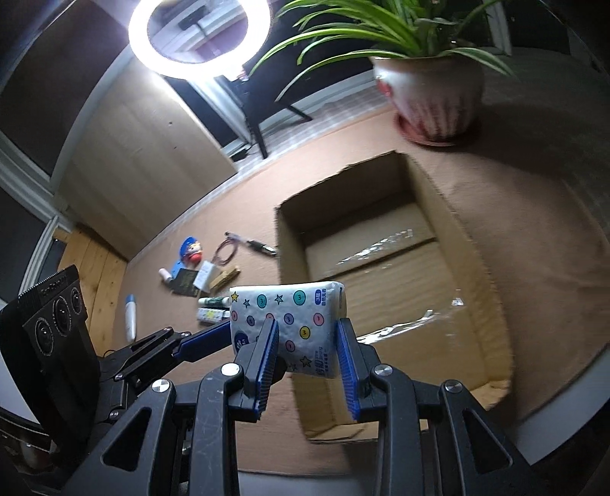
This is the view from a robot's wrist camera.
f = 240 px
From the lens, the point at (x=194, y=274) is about 0.42 m away.
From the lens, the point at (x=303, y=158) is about 0.41 m away.
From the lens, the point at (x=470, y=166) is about 0.24 m away.
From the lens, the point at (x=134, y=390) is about 0.11 m away.
